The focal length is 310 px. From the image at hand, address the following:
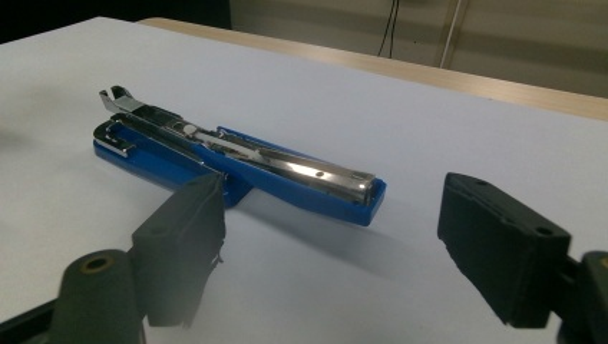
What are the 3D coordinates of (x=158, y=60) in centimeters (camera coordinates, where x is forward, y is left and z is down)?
(36.8, 17.2, -13.1)

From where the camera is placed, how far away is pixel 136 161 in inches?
8.24

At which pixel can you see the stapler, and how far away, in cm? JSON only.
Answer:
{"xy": [237, 162], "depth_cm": 17.4}

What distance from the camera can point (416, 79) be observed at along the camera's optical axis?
0.368m

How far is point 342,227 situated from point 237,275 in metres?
0.062

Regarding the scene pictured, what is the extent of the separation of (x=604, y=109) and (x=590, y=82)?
115.0 centimetres

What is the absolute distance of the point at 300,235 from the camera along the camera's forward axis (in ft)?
0.569

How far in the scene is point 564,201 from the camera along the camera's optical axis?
0.189m

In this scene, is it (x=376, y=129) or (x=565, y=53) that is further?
(x=565, y=53)

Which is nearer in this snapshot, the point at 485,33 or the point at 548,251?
the point at 548,251

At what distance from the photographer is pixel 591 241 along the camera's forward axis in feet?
0.547

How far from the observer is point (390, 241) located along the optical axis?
169mm

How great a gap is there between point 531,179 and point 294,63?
25.3 cm

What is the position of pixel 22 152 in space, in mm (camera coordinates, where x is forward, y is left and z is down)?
(236, 214, -14)

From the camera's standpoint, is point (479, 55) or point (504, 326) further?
point (479, 55)

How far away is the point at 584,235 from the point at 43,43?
23.73 inches

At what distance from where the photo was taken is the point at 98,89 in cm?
31.3

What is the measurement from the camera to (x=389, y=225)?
0.178 m
